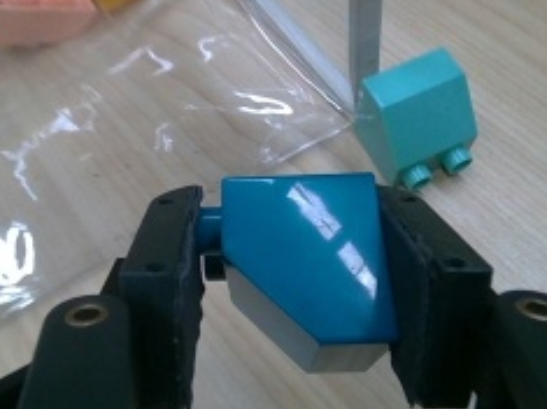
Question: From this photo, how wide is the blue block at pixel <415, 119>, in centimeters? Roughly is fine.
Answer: Approximately 4cm

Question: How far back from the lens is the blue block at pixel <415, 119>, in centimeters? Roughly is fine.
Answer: Approximately 17cm

